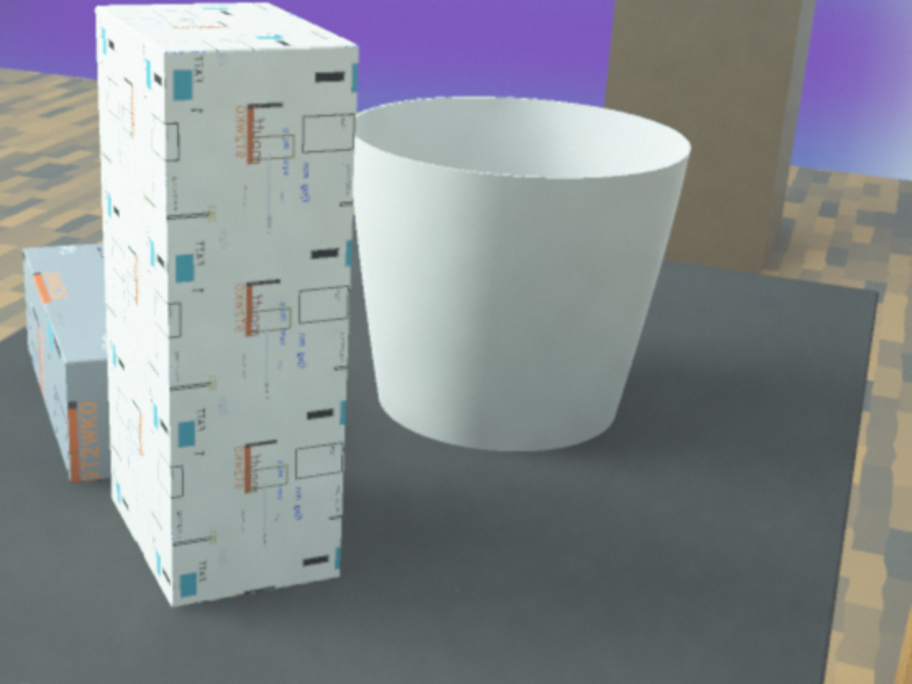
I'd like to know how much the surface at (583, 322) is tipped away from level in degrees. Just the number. 81
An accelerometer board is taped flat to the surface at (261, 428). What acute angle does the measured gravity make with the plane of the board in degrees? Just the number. 0
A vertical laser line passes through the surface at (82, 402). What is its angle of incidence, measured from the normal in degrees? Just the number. 90
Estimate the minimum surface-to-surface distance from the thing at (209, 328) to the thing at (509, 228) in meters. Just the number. 0.078
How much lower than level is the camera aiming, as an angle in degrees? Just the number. 21
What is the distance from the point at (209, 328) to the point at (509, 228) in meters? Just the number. 0.196
